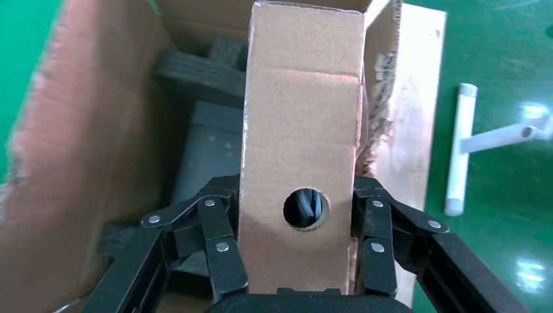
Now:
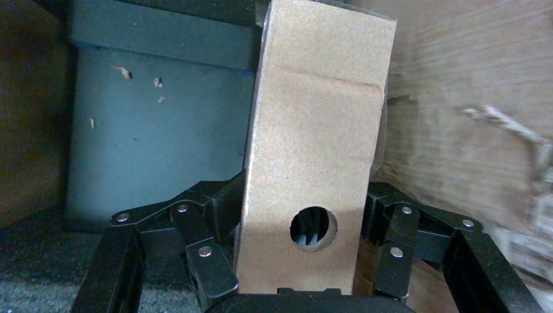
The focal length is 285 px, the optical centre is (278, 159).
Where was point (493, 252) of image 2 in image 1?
on the gripper
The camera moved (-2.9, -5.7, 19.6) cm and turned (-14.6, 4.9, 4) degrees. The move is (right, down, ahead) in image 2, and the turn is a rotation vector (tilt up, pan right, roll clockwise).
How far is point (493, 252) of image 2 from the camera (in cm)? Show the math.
Match in image 1: it moves with the camera, so can't triangulate
Estimated depth ≈ 8.8 cm
